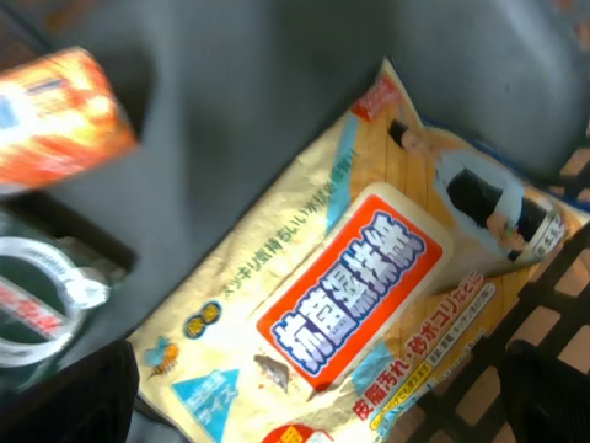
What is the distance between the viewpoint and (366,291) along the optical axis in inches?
7.03

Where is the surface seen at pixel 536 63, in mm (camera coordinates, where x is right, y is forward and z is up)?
(148, 235, 97)

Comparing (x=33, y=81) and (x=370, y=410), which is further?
(x=370, y=410)

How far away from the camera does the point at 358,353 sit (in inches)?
6.82

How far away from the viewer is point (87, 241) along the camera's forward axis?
19.8cm

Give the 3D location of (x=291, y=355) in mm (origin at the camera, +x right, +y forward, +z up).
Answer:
(-1, 177, -59)

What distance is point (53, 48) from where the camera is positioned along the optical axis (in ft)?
0.59

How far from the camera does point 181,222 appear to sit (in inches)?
8.07

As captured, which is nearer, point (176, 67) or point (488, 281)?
point (488, 281)

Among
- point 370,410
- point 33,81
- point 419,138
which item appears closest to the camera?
point 33,81

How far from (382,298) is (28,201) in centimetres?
16.9

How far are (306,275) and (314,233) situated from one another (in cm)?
2.0

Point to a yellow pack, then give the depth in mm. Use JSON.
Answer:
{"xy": [348, 295], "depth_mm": 180}

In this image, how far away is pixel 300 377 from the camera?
0.569ft

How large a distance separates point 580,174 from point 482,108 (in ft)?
0.22

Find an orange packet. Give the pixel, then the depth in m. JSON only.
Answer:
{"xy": [19, 117], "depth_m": 0.141}

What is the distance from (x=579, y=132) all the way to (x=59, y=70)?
0.27 metres

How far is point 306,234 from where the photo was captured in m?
0.19

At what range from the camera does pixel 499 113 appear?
0.24 m
